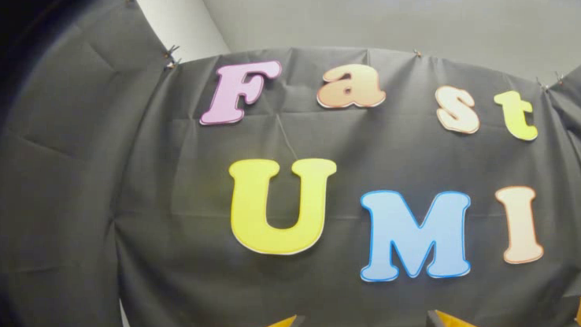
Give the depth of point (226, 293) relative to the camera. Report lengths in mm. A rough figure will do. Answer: 724 mm
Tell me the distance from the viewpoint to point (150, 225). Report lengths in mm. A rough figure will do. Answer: 838 mm
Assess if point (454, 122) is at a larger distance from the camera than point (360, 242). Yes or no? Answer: Yes
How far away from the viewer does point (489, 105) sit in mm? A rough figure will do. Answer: 836 mm
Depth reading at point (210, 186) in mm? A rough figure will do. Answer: 863 mm
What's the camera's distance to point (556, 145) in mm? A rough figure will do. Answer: 670 mm
